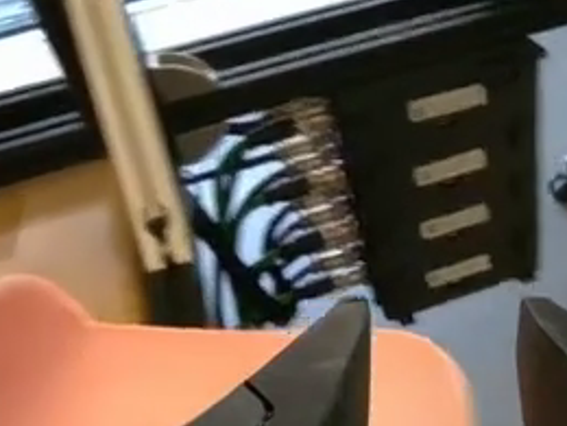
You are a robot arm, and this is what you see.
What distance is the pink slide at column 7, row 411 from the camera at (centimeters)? 20.6
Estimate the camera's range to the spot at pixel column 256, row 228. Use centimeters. 44.8
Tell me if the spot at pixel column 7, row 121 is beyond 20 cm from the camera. Yes.
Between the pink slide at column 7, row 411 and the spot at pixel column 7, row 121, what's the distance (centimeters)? 23.7
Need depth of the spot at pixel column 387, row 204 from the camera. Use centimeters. 42.1
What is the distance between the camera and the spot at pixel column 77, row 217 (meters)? 0.349
